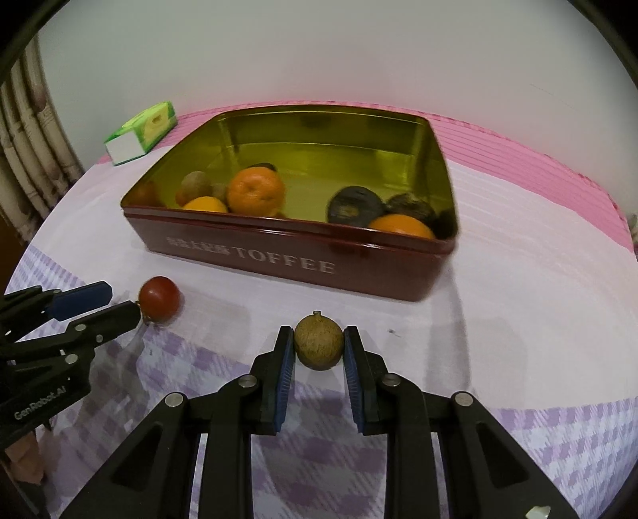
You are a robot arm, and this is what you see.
Measure how far the red tomato at pixel (158, 298) and the small brown round fruit at pixel (319, 340) are from each other. Report lengths in centimeters. Reply in plain English.
Just about 10cm.
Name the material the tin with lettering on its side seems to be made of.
Metal
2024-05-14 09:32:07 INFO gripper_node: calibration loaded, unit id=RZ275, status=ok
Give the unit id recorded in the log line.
RZ275
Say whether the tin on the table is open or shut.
Open
How wide is the small brown round fruit at pixel (319, 340) where the fingers would close on it in centimeters? Reply in plain English.
I'd estimate 3cm.
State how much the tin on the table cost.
I can't tell the tin's price from the photo.
